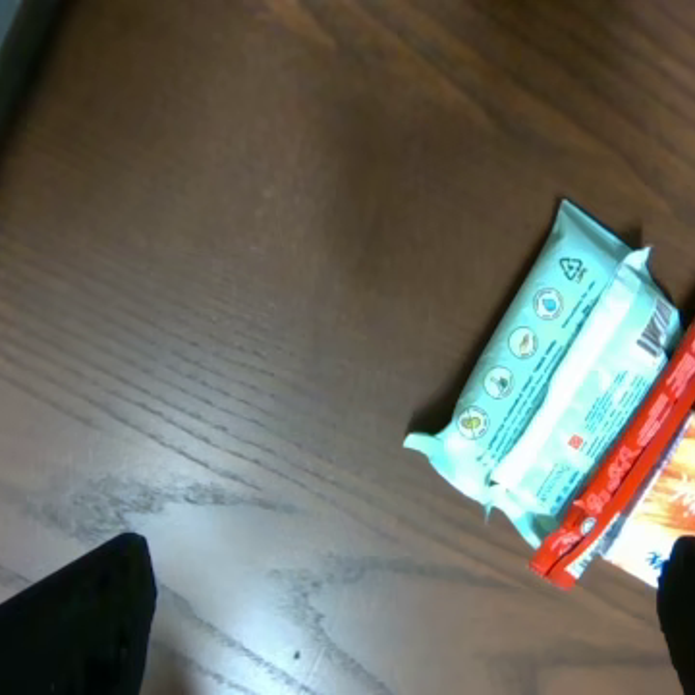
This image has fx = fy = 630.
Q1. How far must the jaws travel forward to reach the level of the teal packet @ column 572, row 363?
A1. Around 15.4cm to go.

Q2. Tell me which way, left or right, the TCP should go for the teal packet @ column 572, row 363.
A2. Right.

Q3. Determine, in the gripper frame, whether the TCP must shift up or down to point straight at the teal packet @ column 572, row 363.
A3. Move down.

